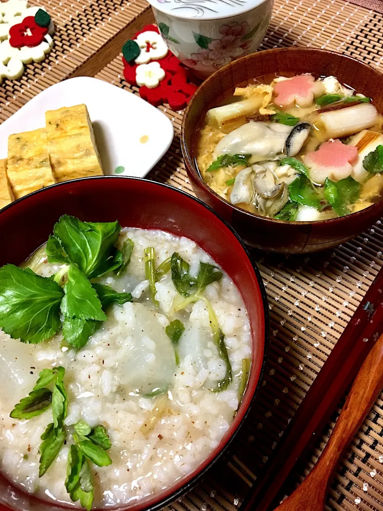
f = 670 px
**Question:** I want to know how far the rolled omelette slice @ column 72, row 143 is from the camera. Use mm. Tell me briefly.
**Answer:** Maybe 414 mm.

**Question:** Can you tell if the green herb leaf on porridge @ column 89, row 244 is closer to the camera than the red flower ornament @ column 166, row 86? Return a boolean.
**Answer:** True

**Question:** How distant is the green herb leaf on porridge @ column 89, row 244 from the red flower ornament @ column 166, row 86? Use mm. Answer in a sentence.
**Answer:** They're about 166 mm apart.

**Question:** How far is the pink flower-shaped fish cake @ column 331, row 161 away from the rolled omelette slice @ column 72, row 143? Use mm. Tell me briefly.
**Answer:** Best guess: 158 mm.

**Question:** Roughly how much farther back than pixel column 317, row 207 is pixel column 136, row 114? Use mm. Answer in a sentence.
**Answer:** Pixel column 136, row 114 is 80 mm farther back.

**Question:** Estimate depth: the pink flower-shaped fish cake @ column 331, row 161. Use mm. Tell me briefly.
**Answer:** Maybe 372 mm.

